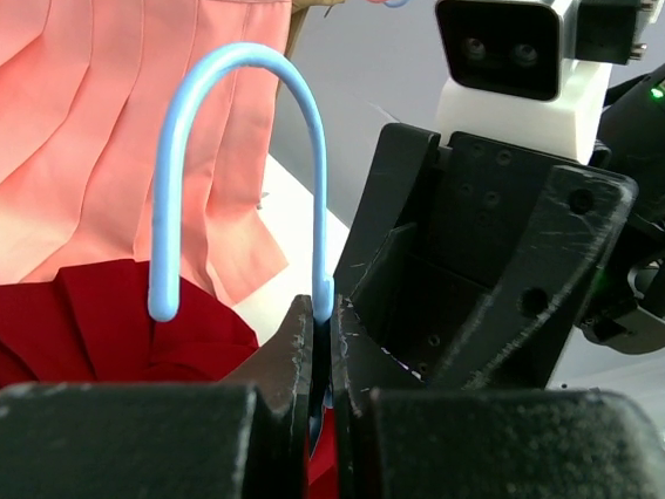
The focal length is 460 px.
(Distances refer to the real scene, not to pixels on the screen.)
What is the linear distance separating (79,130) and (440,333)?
1.284 ft

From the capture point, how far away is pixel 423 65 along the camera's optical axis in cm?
65.1

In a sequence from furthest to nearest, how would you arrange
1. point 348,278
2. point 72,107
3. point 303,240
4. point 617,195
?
point 303,240 > point 72,107 > point 348,278 > point 617,195

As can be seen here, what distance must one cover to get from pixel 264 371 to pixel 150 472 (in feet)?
0.184

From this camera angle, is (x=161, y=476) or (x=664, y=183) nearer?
(x=161, y=476)

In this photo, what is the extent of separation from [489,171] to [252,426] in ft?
0.523

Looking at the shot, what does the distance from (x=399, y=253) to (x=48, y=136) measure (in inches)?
15.22

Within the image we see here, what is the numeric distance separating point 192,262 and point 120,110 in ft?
0.551

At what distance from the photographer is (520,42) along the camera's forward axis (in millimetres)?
145

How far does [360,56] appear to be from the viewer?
0.681 metres

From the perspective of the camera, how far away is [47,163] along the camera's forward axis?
16.49 inches

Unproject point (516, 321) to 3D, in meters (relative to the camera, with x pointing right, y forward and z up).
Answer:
(0.054, 0.133, -0.021)

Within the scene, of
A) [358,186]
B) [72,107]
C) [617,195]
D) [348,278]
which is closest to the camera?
[617,195]

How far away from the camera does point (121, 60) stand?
379mm

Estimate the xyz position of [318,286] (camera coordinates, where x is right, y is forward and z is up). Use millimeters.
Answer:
(-4, 131, -11)

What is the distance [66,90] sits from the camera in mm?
411

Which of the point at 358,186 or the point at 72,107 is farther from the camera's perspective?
the point at 358,186

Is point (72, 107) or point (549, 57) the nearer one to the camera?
point (549, 57)

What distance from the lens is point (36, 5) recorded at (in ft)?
1.245

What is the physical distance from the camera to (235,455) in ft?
0.107

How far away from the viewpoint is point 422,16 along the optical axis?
0.622m

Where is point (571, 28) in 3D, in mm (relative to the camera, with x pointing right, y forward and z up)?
(73, 139, 67)

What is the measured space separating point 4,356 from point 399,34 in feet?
1.964
